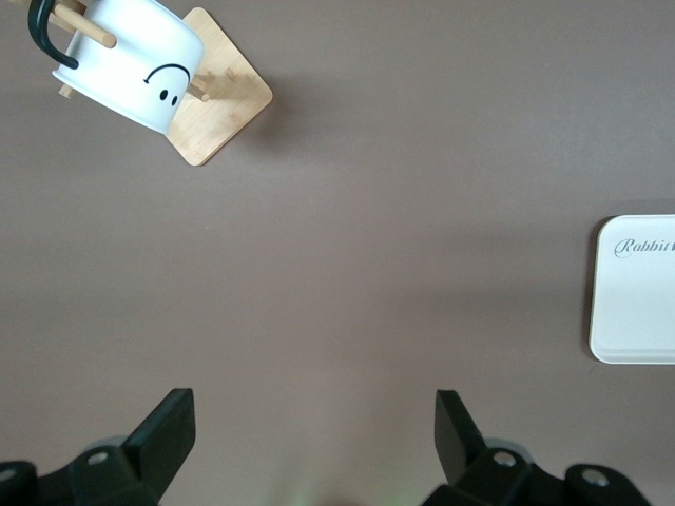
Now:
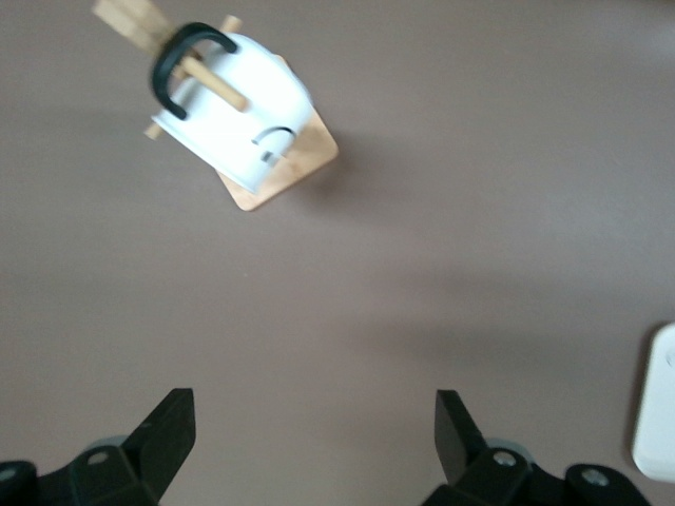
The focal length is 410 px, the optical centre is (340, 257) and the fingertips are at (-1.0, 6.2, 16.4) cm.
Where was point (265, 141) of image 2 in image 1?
[155, 79]
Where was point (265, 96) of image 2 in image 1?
[144, 34]
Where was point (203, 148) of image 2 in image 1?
[104, 96]
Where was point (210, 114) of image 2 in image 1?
[98, 60]
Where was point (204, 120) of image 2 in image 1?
[95, 67]
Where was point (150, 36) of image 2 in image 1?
out of view
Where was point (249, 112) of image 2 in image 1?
[121, 48]
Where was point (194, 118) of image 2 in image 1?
[85, 66]
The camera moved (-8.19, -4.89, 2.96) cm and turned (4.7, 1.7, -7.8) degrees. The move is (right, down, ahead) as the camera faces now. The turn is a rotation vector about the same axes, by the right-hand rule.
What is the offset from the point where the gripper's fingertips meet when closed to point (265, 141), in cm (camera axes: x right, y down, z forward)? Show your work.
Same point in image 1: (155, 79)
Lens distortion: small
With the camera's turn undone = (155, 79) rotated by (-4.7, -1.7, 7.8) degrees = (170, 92)
Parallax in x = 170 − 265 = -95 px
Pixels from centre = 170 − 340 = -170 px
Depth = (focal length × move right − pixels from centre × move ahead) ÷ parallax = (410 × (-8.19) − (-170) × 2.96) ÷ (-95) = (-3357.9 − (-503.2)) ÷ (-95) = -2854.7 ÷ (-95) = 30.0 cm
Right of the camera = (x − centre x) × depth ÷ focal length = (265 − 340) × 30.0 ÷ 410 = -5.5 cm
Down from the camera = (y − centre y) × depth ÷ focal length = (141 − 257) × 30.0 ÷ 410 = -8.5 cm
Offset = (right, down, depth) − fingertips = (-5.5, -8.5, 30.0) − (-1.0, 6.2, 16.4) = (-4.5, -14.7, 13.6) cm
If I closed now, would that point be between the fingertips? no
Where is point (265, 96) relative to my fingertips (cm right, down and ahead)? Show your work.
Same point in image 1: (144, 34)
Lens distortion: small
With the camera's turn undone = (144, 34) rotated by (-4.7, -1.7, 7.8) degrees = (167, 49)
Parallax in x = 167 − 265 = -98 px
Pixels from centre = 167 − 340 = -173 px
Depth = (focal length × move right − pixels from centre × move ahead) ÷ parallax = (410 × (-8.19) − (-173) × 2.96) ÷ (-98) = (-3357.9 − (-512.08)) ÷ (-98) = -2845.82 ÷ (-98) = 29.0 cm
Right of the camera = (x − centre x) × depth ÷ focal length = (265 − 340) × 29.0 ÷ 410 = -5.3 cm
Down from the camera = (y − centre y) × depth ÷ focal length = (96 − 257) × 29.0 ÷ 410 = -11.4 cm
Offset = (right, down, depth) − fingertips = (-5.3, -11.4, 29.0) − (-1.0, 6.2, 16.4) = (-4.3, -17.6, 12.6) cm
If I closed now, would that point be between the fingertips? no
